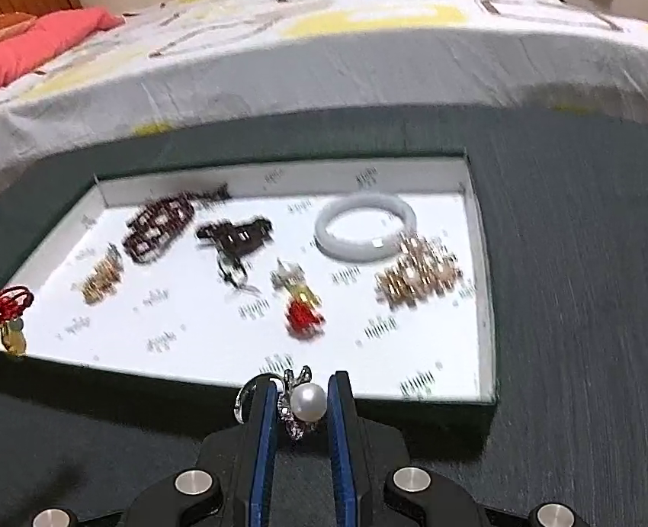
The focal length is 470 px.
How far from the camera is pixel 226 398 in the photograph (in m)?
0.195

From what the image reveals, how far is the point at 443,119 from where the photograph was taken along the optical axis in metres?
0.488

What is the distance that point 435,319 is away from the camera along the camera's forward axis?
247mm

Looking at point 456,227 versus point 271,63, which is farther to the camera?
point 271,63

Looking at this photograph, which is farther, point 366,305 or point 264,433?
point 366,305

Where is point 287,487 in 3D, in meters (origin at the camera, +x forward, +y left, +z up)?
(0.185, 0.015, -0.097)

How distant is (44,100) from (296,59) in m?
0.455

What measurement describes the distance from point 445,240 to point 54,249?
1.002ft

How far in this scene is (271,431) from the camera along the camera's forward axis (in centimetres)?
9.8

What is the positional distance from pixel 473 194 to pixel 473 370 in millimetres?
123

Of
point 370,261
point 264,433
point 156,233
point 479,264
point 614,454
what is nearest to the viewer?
point 264,433

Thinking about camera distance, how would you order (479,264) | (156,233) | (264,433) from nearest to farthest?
(264,433) < (479,264) < (156,233)

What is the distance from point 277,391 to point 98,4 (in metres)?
2.454

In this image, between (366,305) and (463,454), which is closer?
(463,454)

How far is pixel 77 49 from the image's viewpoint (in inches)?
47.47

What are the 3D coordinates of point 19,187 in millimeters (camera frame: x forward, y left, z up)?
(563, 435, 112)

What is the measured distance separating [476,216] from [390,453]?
0.208 metres

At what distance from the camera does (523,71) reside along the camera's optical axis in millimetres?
494

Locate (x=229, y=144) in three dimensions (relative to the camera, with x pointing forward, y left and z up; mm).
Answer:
(516, 107, 136)

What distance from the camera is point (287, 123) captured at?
21.08 inches

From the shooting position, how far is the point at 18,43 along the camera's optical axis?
3.748ft

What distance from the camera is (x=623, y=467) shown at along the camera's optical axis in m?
0.161
